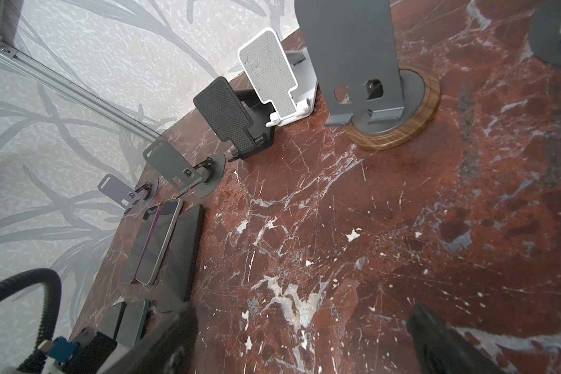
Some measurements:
Query: From the tips of the fingers, how far is it to the grey phone stand seen at x=161, y=156? In mm, please. Number only.
Result: 337
Query: Distance from the jaw tips to the black phone seen at x=187, y=233 along the approach axis? In mm, please. Number only.
Result: 225
Query: For alignment with the black phone seen at x=187, y=233, what lateral step should the arm take? In mm, please. Number only. Positive means right.
Result: -177
